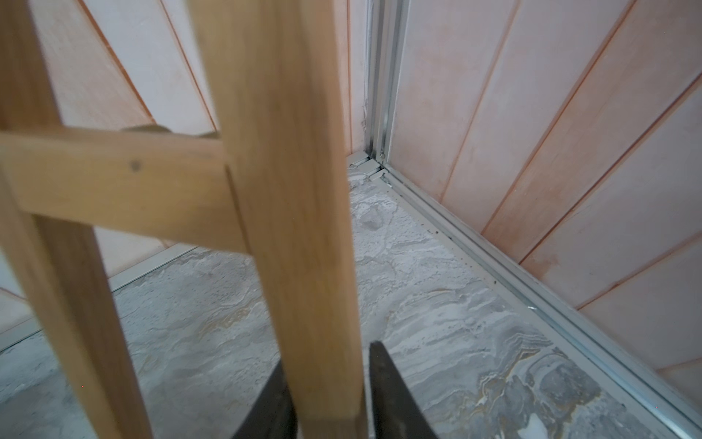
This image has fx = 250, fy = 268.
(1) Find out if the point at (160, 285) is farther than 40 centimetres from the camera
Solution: no
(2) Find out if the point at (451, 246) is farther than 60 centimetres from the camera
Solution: no
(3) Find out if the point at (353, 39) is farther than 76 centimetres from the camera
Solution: no
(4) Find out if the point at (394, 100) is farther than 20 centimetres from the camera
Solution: yes
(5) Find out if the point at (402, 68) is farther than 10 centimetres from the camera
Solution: yes
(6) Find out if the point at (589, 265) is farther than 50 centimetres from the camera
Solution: no
